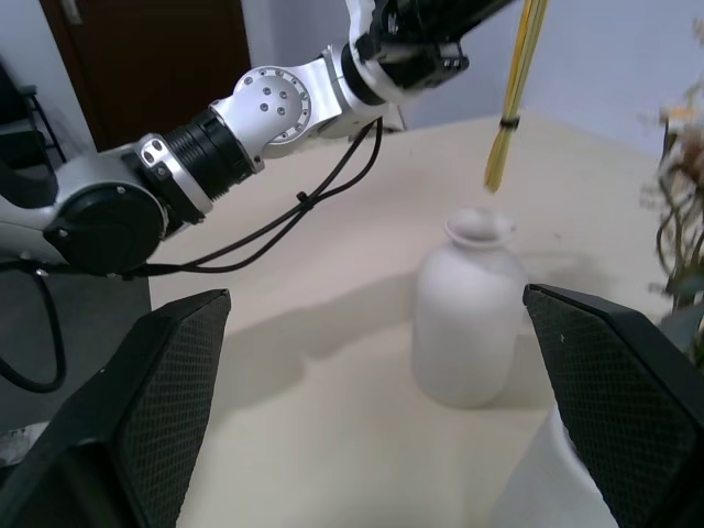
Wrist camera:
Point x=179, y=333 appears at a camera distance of 74 millimeters.
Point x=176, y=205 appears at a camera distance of 276 millimeters.
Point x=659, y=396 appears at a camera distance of 61 millimeters.
